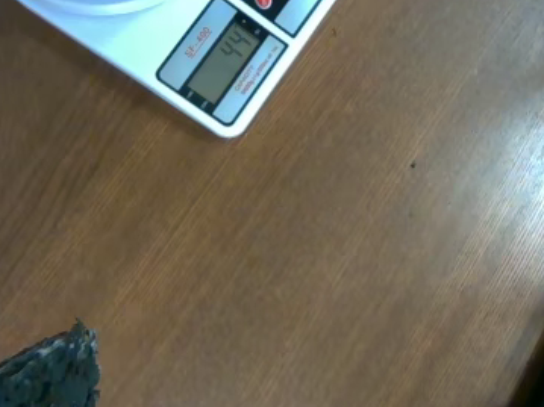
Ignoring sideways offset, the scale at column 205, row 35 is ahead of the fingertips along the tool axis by 24.9 cm.
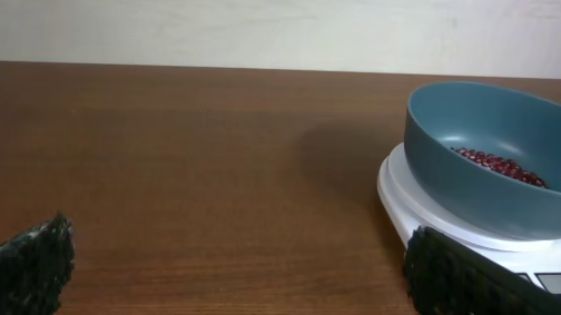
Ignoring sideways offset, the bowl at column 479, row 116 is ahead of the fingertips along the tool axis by 26.1 cm.
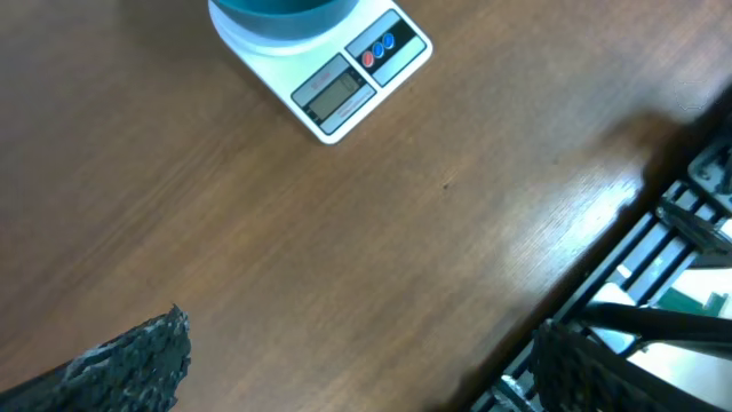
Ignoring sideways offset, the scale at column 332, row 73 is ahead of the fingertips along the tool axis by 31.5 cm.
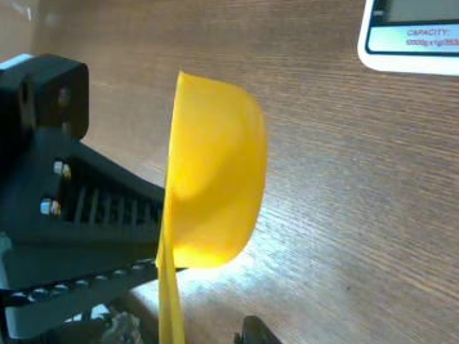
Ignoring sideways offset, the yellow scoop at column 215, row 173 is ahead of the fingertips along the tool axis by 4.0 cm.
